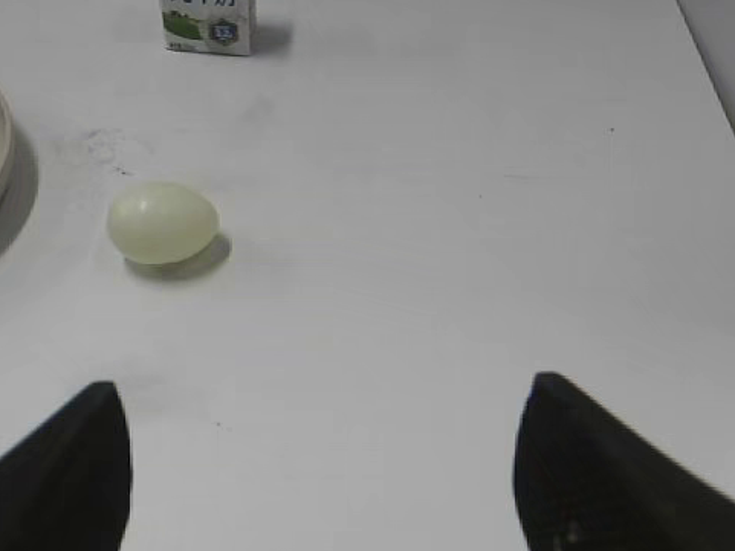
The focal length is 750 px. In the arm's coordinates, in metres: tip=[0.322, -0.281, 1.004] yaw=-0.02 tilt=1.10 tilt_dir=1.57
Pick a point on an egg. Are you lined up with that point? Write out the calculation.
Egg: pixel (162, 223)
Going straight down, the gripper lands: below the picture
Gap right in the picture ≈ -0.084 m
Gap up in the picture ≈ 0.200 m
Picture right, in the arm's axes = (cos(yaw), sin(yaw)) = (cos(-0.02), sin(-0.02)) = (1.000, -0.020)
Picture up, in the arm's axes = (-sin(yaw), cos(yaw)) = (0.020, 1.000)
Move = gap right · picture right + gap up · picture up = -0.084 · (1.000, -0.020) + 0.200 · (0.020, 1.000) = (-0.080, 0.202) m
New position = tip + move = (0.322, -0.281) + (-0.080, 0.202) = (0.242, -0.079) m
Length of the move = √((-0.080)² + 0.202²) = 0.217 m
Lined up (within 0.02 m)? 0.217 ≥ 0.02, so no
